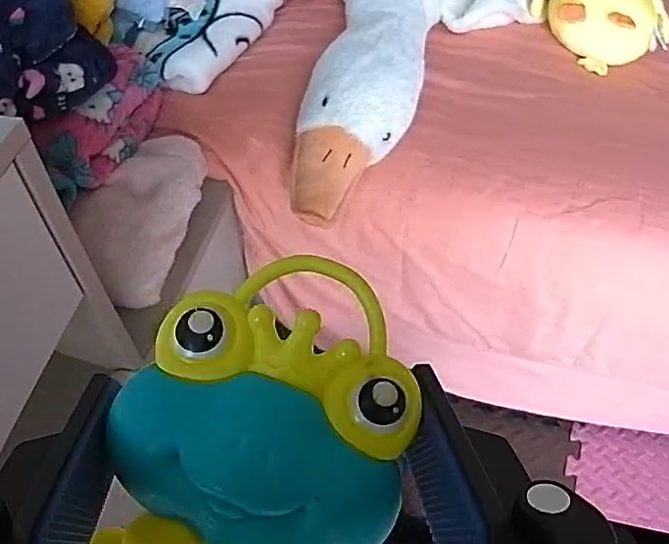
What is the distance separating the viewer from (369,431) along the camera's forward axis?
9.8 centimetres

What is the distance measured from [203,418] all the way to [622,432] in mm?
1044

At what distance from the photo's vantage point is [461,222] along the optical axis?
704mm

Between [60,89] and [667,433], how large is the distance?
1.05 meters

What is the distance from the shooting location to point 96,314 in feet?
1.61

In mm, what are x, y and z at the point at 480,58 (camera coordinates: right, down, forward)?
(220, -307, 824)

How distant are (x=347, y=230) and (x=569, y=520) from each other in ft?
2.21

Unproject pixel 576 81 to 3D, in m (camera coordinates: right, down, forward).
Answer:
(0.362, -0.270, 0.801)

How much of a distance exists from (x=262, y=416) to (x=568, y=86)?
83.2 cm

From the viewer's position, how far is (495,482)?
8.3cm

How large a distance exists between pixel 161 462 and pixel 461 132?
69.3 cm

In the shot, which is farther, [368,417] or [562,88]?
[562,88]

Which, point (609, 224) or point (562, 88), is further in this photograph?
point (562, 88)

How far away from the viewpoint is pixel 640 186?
685 millimetres

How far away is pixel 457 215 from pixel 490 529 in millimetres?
649

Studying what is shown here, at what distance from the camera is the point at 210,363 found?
0.10 m

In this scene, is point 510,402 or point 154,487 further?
point 510,402

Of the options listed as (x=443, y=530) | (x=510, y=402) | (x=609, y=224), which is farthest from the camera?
(x=510, y=402)

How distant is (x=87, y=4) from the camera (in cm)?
60.4

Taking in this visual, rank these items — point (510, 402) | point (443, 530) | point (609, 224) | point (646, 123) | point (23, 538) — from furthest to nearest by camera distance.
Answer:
1. point (510, 402)
2. point (646, 123)
3. point (609, 224)
4. point (443, 530)
5. point (23, 538)

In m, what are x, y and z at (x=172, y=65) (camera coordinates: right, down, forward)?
(-0.207, -0.269, 0.729)

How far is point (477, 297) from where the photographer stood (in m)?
0.77

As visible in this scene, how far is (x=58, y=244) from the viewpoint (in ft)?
1.35
